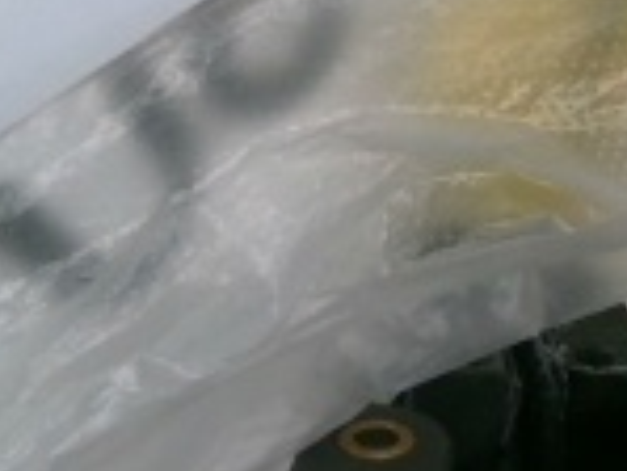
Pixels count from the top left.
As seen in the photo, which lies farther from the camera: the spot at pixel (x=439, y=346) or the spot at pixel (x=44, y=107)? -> spot at pixel (x=44, y=107)
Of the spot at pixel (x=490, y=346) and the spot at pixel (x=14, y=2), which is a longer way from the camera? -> spot at pixel (x=14, y=2)
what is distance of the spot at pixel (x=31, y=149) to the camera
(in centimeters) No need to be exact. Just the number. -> 17
